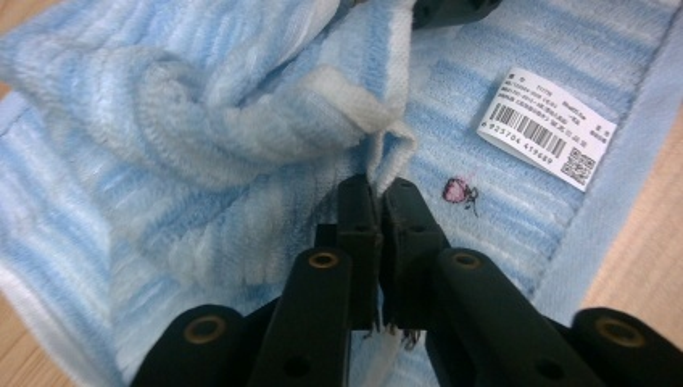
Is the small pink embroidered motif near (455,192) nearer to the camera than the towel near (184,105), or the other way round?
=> the towel
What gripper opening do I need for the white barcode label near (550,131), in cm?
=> 2.7 cm
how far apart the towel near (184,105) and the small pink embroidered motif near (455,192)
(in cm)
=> 8.8 cm
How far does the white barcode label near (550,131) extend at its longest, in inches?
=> 1.7 in
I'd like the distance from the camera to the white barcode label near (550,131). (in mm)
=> 110 mm
